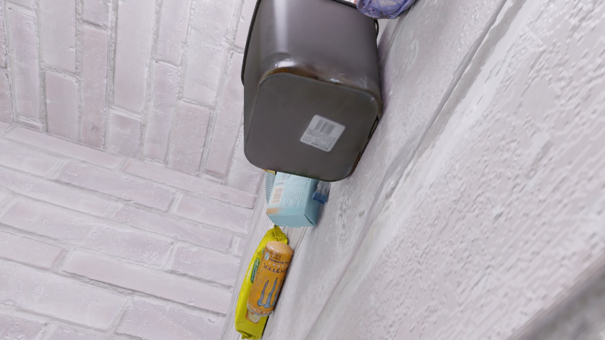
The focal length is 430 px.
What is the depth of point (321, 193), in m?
0.696
